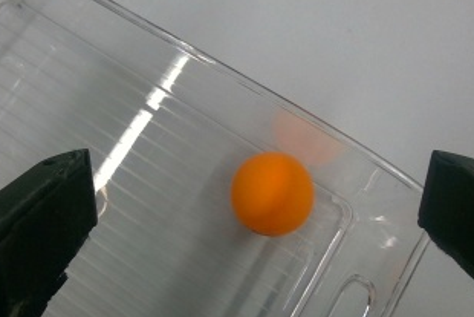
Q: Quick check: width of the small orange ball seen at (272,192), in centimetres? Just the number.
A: 3.9
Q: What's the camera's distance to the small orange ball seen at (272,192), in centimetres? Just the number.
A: 14.9
